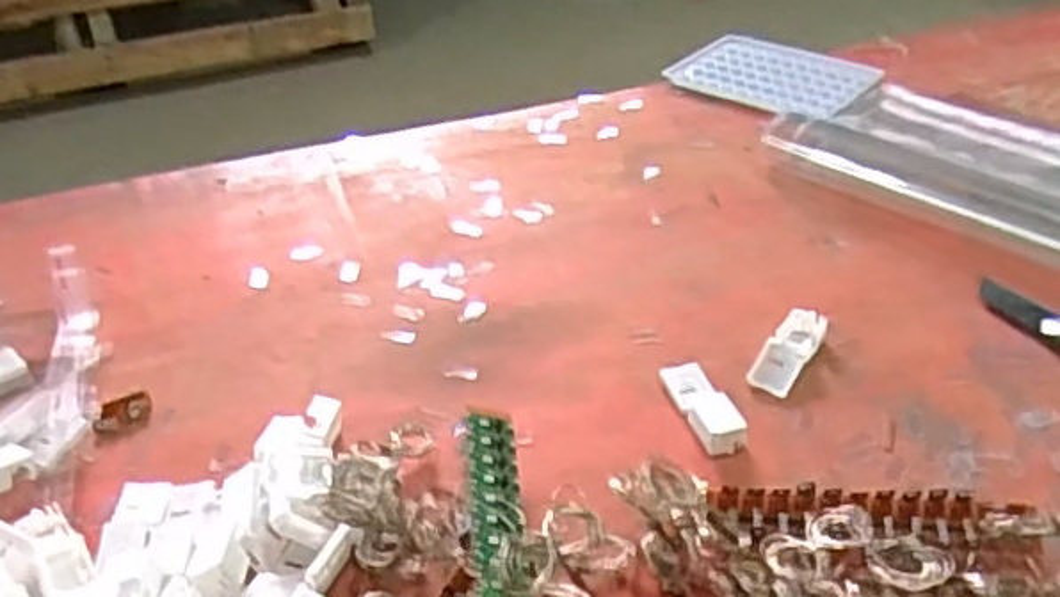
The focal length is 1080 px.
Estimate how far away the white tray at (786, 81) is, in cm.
76.0
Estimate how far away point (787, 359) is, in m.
0.505
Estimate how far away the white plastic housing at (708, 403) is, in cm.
48.4
